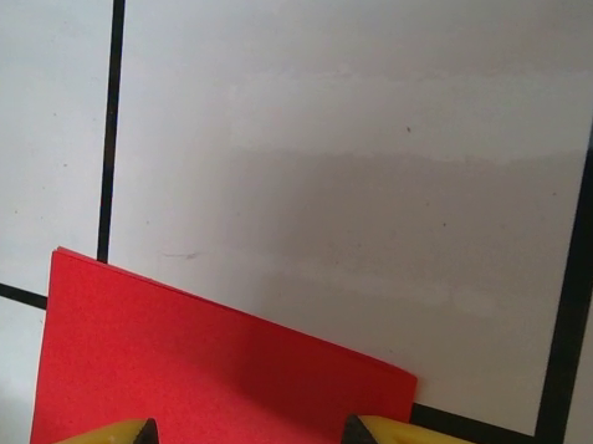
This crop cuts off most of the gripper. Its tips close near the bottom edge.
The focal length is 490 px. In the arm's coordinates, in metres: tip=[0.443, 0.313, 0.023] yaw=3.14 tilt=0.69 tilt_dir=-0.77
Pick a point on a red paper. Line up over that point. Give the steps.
Red paper: pixel (249, 398)
Where the gripper would land: (277, 426)
Error right in the image ≈ -0.006 m
Error up in the image ≈ 0.006 m
Image right, in the arm's axes = (cos(yaw), sin(yaw)) = (cos(3.14), sin(3.14)) = (-1.000, 0.002)
Image up, in the arm's axes = (-sin(yaw), cos(yaw)) = (-0.002, -1.000)
Move = error right * image right + error up * image up = -0.006 * (-1.000, 0.002) + 0.006 * (-0.002, -1.000) = (0.006, -0.006) m
Target = tip + move = (0.443, 0.313) + (0.006, -0.006) = (0.449, 0.307) m
Length of the move = sqrt(0.006^2 + (-0.006)^2) = 0.008 m
Lined up before the move (within 0.02 m)? 0.008 < 0.02, so yes
